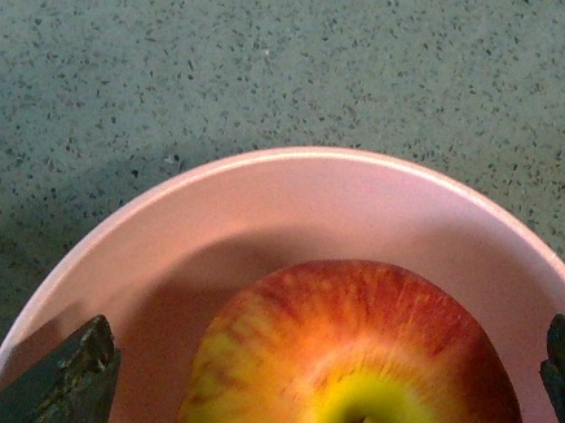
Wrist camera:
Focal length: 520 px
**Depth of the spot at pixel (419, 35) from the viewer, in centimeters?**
The camera is 20.2 cm from the spot at pixel (419, 35).

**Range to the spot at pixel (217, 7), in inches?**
It's roughly 7.7 in from the lens.

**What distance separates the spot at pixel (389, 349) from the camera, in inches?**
Roughly 3.6 in.

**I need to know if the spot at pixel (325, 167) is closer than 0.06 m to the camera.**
No.

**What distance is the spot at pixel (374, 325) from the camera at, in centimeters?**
Roughly 9.4 cm from the viewpoint.

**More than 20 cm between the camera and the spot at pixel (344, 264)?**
No.

